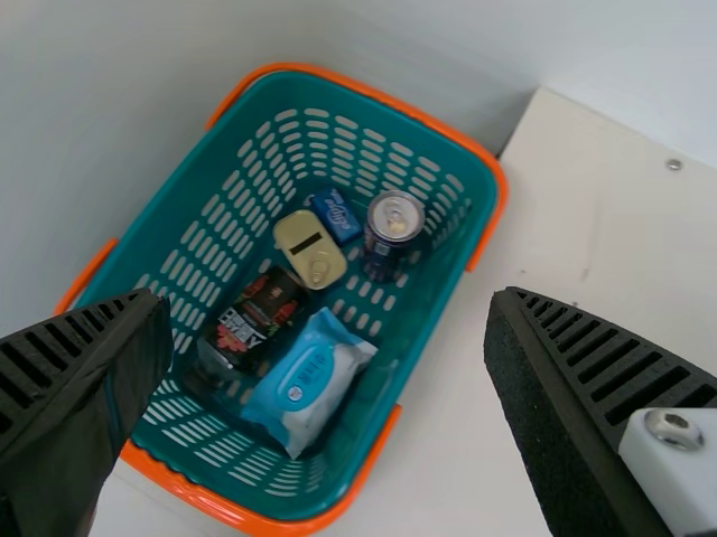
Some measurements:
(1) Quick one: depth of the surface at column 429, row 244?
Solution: Approximately 53 centimetres
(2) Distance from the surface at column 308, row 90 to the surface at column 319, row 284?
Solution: Approximately 21 centimetres
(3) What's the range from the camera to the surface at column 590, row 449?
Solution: Approximately 7 centimetres
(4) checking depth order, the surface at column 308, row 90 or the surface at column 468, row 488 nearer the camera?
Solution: The surface at column 468, row 488
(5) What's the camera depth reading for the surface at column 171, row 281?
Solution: Approximately 44 centimetres
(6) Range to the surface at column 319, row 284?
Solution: Approximately 51 centimetres
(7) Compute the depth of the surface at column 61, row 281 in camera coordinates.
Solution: Approximately 44 centimetres
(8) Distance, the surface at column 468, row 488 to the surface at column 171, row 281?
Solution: Approximately 34 centimetres
